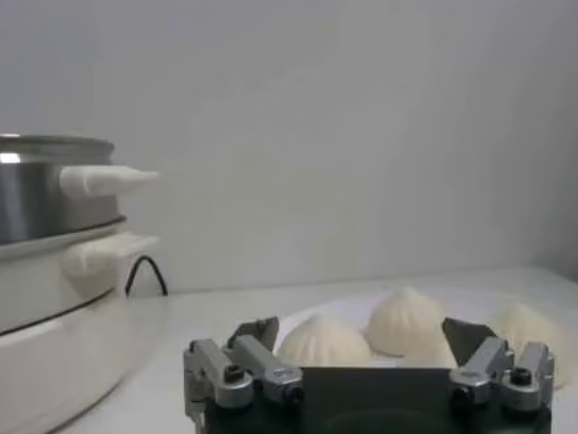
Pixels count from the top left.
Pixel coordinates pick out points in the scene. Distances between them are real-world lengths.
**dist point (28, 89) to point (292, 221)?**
Around 379 mm, point to point.

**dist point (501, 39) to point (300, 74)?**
Around 279 mm, point to point.

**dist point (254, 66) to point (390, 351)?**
Around 414 mm, point to point.

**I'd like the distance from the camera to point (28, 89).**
602 mm from the camera.

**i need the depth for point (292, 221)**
About 632 mm from the camera.

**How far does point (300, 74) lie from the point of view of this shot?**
Its depth is about 594 mm.

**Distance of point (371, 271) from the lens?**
Roughly 628 mm from the viewpoint.

